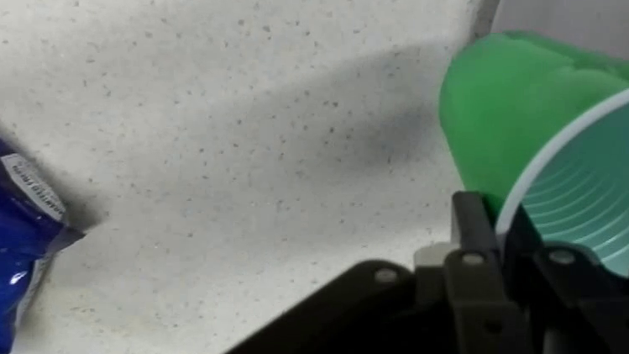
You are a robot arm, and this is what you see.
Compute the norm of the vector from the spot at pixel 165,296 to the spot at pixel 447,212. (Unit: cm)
The 3D distance between the spot at pixel 165,296 and the spot at pixel 447,212 comes to 17.4 cm.
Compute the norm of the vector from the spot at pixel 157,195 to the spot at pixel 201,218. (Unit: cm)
The 3D distance between the spot at pixel 157,195 and the spot at pixel 201,218 comes to 2.7 cm.
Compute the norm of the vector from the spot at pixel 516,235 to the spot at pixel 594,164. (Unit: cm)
The 3D distance between the spot at pixel 516,235 and the spot at pixel 594,164 comes to 10.1 cm.
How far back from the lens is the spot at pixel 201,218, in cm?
In this image, the depth of the spot at pixel 201,218 is roughly 35.0 cm.
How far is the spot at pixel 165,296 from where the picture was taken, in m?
The spot at pixel 165,296 has a depth from the camera of 0.376 m.
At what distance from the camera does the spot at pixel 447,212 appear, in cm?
The spot at pixel 447,212 sits 34.9 cm from the camera.
